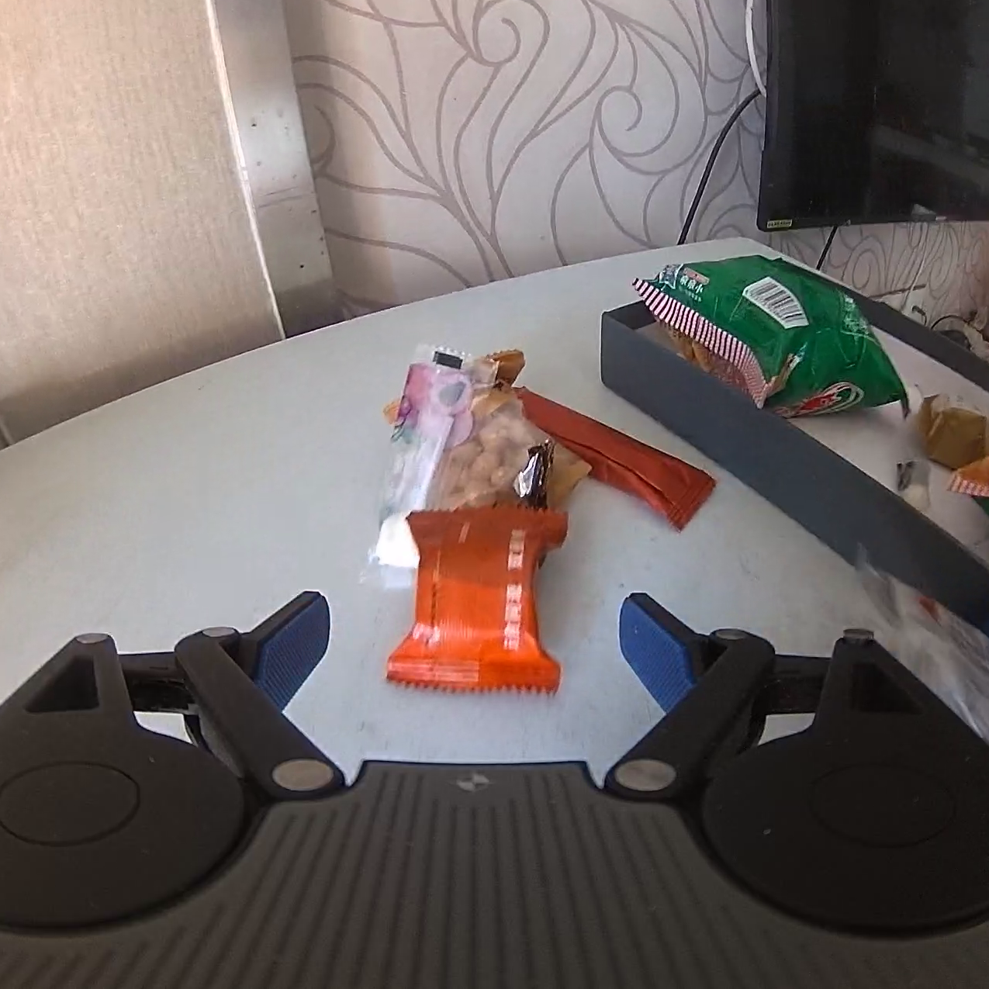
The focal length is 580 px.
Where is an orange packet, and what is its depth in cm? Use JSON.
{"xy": [475, 633], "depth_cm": 17.4}
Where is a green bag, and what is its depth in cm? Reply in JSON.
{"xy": [785, 336], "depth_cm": 20.7}
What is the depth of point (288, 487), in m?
0.270
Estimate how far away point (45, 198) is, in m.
0.313
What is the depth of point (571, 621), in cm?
19.9
